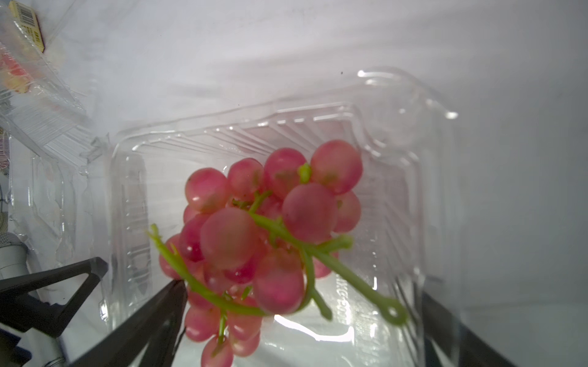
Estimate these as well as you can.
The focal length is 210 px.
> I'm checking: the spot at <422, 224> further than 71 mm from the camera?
Yes
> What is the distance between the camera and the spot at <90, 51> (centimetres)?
22.5 cm.
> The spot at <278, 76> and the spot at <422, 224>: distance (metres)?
I'd say 0.107 m.
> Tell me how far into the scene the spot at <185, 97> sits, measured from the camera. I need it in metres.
0.160 m, roughly.
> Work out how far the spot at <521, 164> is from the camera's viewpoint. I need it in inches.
It's roughly 3.1 in from the lens.
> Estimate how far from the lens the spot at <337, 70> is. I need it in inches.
I'd estimate 4.3 in.
